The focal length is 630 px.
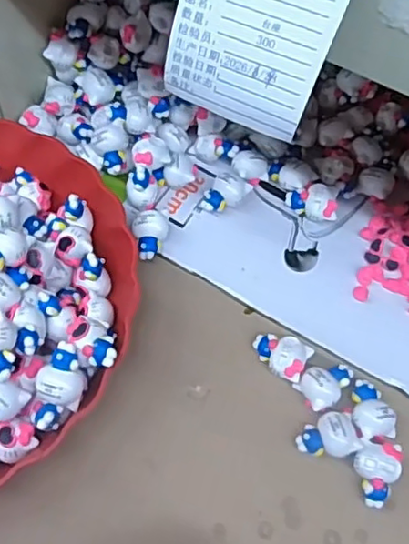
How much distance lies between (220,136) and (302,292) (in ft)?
0.415

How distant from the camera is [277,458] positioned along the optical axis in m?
0.381

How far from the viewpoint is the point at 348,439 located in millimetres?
371

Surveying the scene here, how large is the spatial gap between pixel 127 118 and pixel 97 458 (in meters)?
0.218

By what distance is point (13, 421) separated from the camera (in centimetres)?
34.4

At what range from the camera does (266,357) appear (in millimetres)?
400

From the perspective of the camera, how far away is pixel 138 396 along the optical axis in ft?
1.288

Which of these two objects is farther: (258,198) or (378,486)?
(258,198)

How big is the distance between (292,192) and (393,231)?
7.4cm

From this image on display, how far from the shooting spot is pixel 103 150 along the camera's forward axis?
415 mm

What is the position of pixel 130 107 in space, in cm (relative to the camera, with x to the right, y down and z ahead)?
(-5.1, -11.4, 42.3)

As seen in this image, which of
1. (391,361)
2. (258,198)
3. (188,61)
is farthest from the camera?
(258,198)

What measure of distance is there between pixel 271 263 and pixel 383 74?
217 millimetres

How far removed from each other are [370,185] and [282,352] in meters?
0.140

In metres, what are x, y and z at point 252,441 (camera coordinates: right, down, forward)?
(0.029, 0.100, 0.384)

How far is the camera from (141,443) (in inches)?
14.98

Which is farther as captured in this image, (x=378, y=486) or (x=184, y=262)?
(x=184, y=262)

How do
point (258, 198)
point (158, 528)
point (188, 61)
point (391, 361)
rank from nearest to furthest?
point (188, 61), point (158, 528), point (391, 361), point (258, 198)

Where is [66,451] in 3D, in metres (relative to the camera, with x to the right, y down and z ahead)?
(-0.080, 0.104, 0.373)

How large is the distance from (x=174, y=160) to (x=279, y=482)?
215mm

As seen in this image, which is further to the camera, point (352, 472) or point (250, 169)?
point (250, 169)

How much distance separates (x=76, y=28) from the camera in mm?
418

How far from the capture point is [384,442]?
0.378 meters
